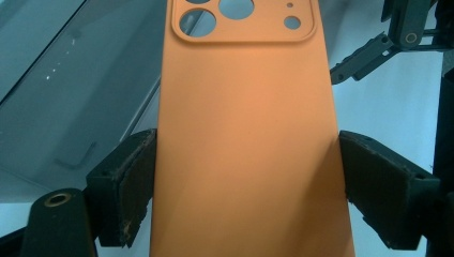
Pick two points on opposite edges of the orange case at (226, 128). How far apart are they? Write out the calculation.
Actual size ~ 6.8 cm
Opposite edges: (159, 128), (336, 128)
Apparent size = 336 - 159 = 177 px
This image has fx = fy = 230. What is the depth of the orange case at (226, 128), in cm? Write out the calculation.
Distance from the camera = focal length * actual size / apparent size = 230 * 6.8 / 177 = 8.8 cm
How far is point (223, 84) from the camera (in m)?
0.093
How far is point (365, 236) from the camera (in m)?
0.165
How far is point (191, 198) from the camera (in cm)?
8.0
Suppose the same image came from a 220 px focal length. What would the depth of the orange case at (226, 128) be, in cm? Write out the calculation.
Distance from the camera = focal length * actual size / apparent size = 220 * 6.8 / 177 = 8.5 cm
